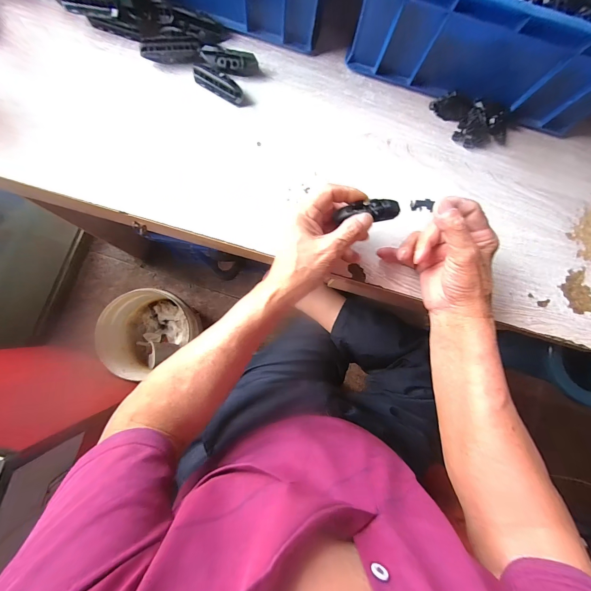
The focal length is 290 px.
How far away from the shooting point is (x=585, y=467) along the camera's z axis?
4.304 ft

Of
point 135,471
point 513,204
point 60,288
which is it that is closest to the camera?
point 135,471

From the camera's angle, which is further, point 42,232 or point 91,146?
point 42,232

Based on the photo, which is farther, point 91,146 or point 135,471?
point 91,146

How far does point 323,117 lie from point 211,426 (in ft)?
1.517

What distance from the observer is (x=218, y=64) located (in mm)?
372

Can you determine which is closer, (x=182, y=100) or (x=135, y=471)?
(x=135, y=471)

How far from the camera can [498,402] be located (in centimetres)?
28.2

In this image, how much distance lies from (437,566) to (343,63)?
1.818 feet

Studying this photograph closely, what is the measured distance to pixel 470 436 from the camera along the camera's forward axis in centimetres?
29.1

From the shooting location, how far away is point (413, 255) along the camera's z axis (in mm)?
331

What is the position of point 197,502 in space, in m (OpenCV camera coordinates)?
(-0.076, 0.161, 0.225)

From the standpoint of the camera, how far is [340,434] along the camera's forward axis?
1.125ft

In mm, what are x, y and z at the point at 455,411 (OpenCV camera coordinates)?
(169, 124, 307)

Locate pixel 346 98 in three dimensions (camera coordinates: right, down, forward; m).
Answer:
(0.070, -0.271, 0.399)

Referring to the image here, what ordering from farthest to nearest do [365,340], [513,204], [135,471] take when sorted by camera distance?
1. [365,340]
2. [513,204]
3. [135,471]

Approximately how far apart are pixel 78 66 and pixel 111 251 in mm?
837

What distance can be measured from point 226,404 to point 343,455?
200mm

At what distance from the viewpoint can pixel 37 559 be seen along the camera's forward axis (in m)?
0.182

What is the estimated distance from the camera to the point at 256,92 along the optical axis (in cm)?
38.4

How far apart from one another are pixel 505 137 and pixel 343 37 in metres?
0.269

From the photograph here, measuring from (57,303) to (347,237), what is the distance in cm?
118.6

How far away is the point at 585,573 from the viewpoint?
0.231m
